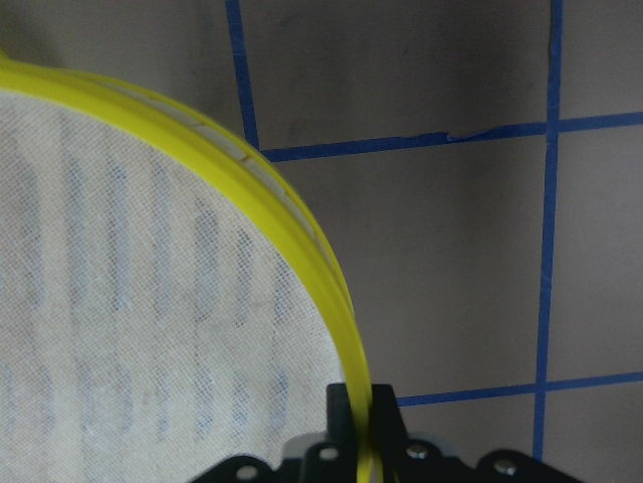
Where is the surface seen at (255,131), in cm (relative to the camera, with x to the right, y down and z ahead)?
(-5.6, -8.3, 36.0)

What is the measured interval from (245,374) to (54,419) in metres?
0.079

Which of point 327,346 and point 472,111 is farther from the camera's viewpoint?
point 472,111

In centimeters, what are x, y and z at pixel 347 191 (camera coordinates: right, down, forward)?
(1.6, -3.8, 37.5)

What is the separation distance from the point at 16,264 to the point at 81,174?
44 millimetres

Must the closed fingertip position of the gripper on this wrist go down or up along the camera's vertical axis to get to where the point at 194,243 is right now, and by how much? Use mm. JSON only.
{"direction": "up", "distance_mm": 59}

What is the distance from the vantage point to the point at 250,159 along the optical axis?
130 millimetres

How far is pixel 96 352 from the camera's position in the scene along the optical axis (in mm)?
172

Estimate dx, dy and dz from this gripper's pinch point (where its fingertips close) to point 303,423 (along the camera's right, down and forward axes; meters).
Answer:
(-0.019, 0.005, 0.005)

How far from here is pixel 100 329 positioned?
16.9 centimetres

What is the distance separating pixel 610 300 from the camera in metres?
0.409

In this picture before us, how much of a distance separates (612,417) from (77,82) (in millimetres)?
517

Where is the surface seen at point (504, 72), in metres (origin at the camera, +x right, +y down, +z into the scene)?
(0.135, -0.126, 0.352)

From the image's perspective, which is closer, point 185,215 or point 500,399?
point 185,215

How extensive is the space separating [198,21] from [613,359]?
457 millimetres

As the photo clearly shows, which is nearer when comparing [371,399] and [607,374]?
[371,399]

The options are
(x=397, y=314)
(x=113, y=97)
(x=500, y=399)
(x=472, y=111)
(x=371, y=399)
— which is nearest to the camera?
(x=113, y=97)

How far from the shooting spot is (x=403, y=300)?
15.90 inches

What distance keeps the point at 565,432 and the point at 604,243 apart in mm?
192

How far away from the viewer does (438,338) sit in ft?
1.364

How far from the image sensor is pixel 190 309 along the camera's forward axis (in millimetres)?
163

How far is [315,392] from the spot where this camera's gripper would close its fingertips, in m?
0.016

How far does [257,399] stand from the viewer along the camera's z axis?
167 millimetres

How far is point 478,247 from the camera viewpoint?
1.286ft

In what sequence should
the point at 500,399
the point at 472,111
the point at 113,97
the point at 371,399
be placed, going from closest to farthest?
the point at 113,97 → the point at 371,399 → the point at 472,111 → the point at 500,399

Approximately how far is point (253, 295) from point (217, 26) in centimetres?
25.7

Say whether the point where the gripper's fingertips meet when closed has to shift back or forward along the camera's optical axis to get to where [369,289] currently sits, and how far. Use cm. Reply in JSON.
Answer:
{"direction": "forward", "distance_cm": 24.0}
